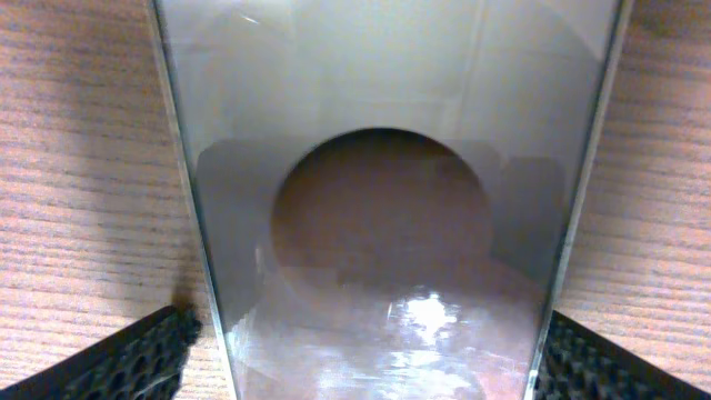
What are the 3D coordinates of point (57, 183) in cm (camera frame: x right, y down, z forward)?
(-6.8, -0.4, 8.0)

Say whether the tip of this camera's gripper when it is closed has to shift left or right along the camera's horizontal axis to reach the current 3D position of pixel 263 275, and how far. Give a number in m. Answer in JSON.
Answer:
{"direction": "left", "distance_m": 0.021}

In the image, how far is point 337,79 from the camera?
68 millimetres

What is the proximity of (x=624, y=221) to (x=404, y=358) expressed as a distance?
63 mm

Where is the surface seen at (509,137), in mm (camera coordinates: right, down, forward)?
(30, -13, 72)

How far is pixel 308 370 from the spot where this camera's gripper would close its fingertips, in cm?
1.7

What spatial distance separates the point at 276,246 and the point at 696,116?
0.09 metres

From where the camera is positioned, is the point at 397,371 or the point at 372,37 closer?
the point at 372,37

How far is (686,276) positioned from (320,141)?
95 mm

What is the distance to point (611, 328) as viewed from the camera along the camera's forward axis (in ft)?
0.31

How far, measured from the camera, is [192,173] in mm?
77

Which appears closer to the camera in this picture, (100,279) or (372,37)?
(372,37)

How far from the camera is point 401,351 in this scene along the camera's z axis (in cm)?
9.4

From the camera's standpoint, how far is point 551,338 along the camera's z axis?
3.42 inches

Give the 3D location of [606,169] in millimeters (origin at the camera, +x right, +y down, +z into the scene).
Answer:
(54, -7, 77)

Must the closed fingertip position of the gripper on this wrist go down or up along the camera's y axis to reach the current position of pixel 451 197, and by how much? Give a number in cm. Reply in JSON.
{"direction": "up", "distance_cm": 3.4}

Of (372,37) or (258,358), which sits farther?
(258,358)

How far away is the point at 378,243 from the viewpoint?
0.08m

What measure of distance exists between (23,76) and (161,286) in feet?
0.17

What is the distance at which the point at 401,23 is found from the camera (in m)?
0.06

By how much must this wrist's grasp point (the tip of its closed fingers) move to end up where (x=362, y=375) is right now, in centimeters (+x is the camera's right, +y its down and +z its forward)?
(0.2, 1.4, 0.2)

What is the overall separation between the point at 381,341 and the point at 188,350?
0.05 meters

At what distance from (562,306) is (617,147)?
42 millimetres

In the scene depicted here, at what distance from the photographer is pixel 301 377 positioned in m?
0.10

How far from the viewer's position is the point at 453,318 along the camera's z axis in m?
0.09
